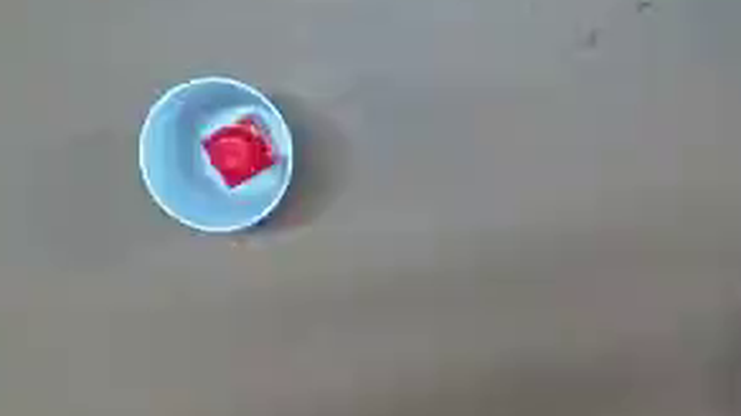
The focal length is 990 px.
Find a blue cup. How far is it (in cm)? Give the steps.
Pixel: (183, 181)
Edges: (216, 77), (216, 232)
Apparent size = 232 - 77 = 155 px
True size ≈ 8.1 cm
Depth = focal length × true size / apparent size = 990 × 8.1 / 155 = 51.7 cm
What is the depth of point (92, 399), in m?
0.603
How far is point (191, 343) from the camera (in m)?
0.596
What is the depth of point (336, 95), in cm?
56.6
